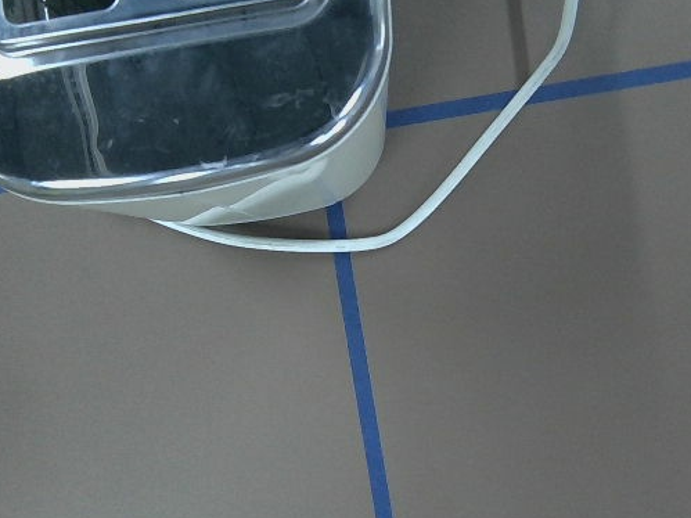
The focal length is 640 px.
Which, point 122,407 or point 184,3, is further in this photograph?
point 122,407

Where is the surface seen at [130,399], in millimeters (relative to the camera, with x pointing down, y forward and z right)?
(84, 389, -128)

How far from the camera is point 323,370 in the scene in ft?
1.253

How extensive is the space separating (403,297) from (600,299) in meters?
0.115

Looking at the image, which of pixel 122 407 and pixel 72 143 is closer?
pixel 72 143

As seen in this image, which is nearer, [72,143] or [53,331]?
[72,143]

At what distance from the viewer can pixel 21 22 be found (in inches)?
8.39

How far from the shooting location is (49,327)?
39.2 cm

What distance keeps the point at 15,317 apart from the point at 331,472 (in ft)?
0.692

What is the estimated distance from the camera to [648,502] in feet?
1.215

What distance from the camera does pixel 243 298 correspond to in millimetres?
385

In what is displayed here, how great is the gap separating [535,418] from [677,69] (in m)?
0.221

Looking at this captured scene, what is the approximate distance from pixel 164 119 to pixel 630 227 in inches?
11.08

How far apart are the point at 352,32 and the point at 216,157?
0.189 ft

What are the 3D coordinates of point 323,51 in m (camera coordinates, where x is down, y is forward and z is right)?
(-0.064, 0.200, -0.007)

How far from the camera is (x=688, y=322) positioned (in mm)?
369

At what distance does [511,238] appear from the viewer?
0.375m

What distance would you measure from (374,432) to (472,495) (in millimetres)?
68

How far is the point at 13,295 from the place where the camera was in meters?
0.394

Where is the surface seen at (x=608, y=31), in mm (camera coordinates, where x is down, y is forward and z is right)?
(-134, 372, 155)

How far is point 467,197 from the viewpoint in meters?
0.377
